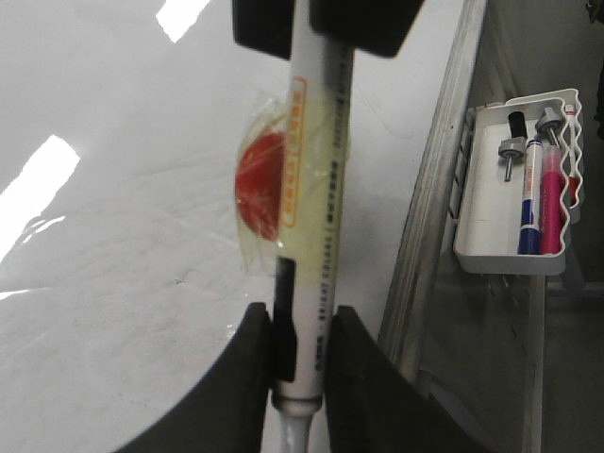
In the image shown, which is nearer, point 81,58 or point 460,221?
point 81,58

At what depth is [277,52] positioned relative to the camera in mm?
129

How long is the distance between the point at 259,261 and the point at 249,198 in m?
0.017

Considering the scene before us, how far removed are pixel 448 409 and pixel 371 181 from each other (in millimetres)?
201

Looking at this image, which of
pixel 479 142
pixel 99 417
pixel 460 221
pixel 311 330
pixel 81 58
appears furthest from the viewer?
pixel 479 142

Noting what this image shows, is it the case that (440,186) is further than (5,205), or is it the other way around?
(440,186)

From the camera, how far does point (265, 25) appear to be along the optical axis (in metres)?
0.124

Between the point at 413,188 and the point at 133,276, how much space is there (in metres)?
0.160

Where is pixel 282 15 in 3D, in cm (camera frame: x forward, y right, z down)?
(12.3, -0.5, -5.0)

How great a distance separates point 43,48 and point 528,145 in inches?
16.59

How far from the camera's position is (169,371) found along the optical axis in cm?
18.7

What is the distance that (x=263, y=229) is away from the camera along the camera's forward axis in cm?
11.5

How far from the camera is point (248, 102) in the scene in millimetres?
270

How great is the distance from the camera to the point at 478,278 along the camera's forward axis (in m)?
0.473

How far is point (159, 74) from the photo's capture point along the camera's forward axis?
262 millimetres

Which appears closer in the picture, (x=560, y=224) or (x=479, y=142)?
(x=560, y=224)

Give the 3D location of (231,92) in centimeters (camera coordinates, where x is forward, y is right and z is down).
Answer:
(27.0, -4.1, -6.7)

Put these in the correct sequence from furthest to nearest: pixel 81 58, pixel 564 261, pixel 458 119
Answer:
pixel 564 261 > pixel 458 119 > pixel 81 58

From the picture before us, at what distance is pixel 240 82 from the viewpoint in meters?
0.275

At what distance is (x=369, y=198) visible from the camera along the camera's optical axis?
258 mm

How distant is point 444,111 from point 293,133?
0.231 meters

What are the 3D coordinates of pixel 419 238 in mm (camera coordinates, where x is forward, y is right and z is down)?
(250, 63, 16)

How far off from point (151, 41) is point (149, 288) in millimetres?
151
